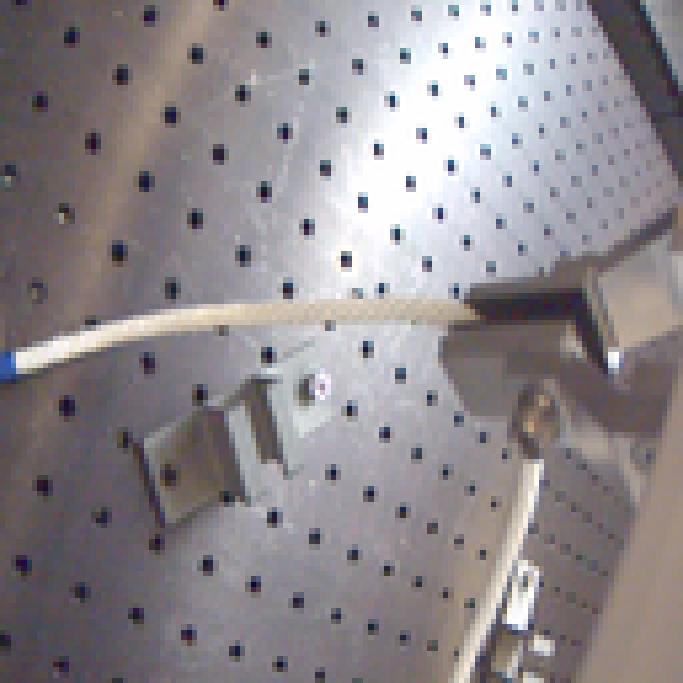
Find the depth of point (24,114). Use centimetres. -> 18.7 centimetres.
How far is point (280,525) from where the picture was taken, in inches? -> 10.1 inches.
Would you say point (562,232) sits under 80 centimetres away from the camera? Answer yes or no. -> Yes.
